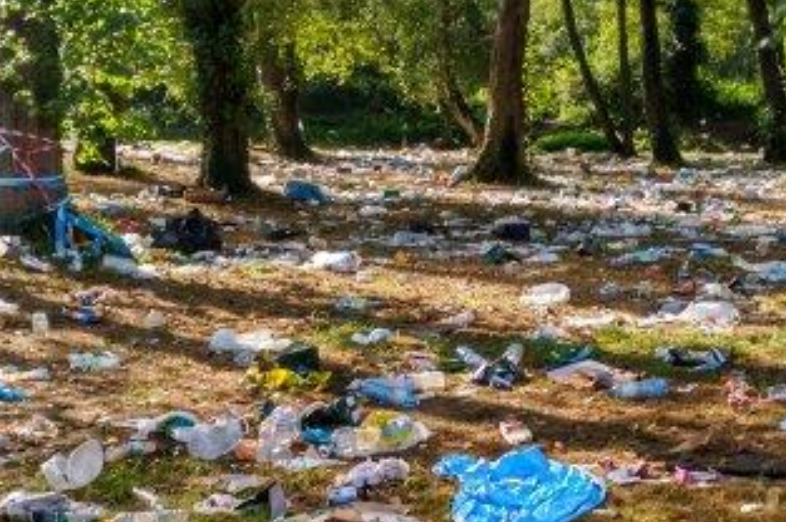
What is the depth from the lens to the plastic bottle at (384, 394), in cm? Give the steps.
Edges: (348, 392), (420, 392)
Physical size across the view ≈ 32.0 cm
Apparent size = 420 - 348 = 72 px
Focal length ≈ 1300 px
Distance = focal length × physical size / apparent size = 1300 × 32.0 / 72 = 577.8 cm
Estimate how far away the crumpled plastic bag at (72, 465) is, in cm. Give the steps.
Edges: (44, 481), (105, 454)
Physical size across the view ≈ 24.1 cm
Apparent size = √((105 - 44)² + (481 - 454)²) = 67 px
Distance = focal length × physical size / apparent size = 1300 × 24.1 / 67 = 467.6 cm
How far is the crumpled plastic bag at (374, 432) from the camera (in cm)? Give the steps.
Edges: (331, 441), (431, 433)
Physical size across the view ≈ 39.1 cm
Apparent size = √((431 - 331)² + (441 - 433)²) = 100 px
Distance = focal length × physical size / apparent size = 1300 × 39.1 / 100 = 508.3 cm
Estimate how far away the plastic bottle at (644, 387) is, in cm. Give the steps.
Edges: (608, 392), (671, 386)
Physical size across the view ≈ 28.1 cm
Apparent size = √((671 - 608)² + (392 - 386)²) = 63 px
Distance = focal length × physical size / apparent size = 1300 × 28.1 / 63 = 579.8 cm
